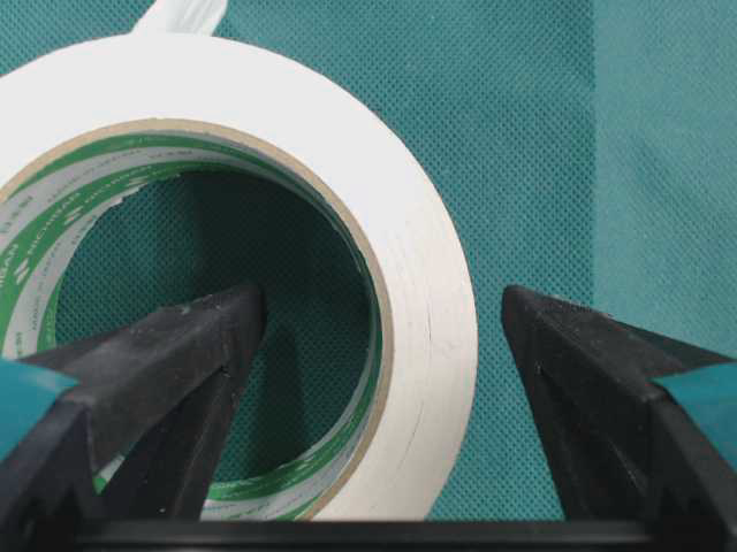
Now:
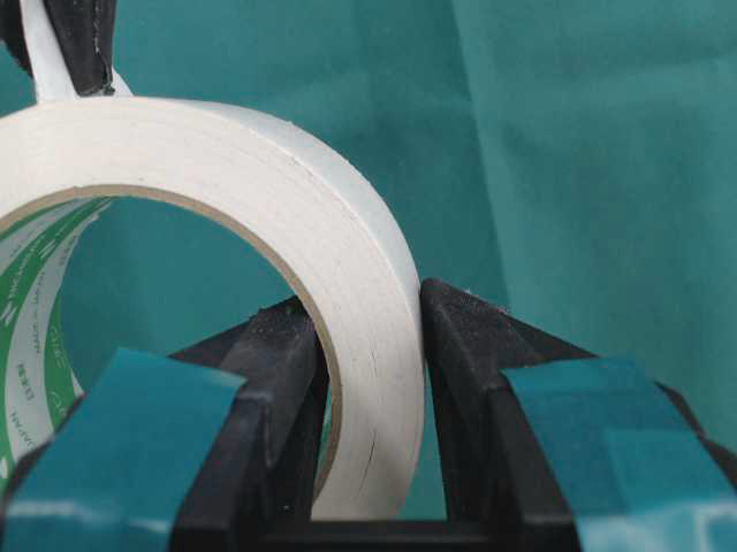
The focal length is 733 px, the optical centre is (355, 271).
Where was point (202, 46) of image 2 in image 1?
out of view
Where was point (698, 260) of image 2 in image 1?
out of view
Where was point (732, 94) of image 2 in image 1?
out of view
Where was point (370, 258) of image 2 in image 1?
moved
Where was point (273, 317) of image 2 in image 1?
on the gripper
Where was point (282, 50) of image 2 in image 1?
out of view
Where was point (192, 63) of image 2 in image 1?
out of view
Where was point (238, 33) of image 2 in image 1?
out of view
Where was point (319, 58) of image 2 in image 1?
out of view
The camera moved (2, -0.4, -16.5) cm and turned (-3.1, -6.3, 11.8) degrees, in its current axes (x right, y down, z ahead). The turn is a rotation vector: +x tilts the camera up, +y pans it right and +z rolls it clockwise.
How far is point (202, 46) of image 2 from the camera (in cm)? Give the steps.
Same point in image 1: out of view, so can't triangulate
Depth by eye ≈ 33.3 cm
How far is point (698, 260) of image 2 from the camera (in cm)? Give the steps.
Same point in image 1: out of view, so can't triangulate
Depth by eye ≈ 32.0 cm
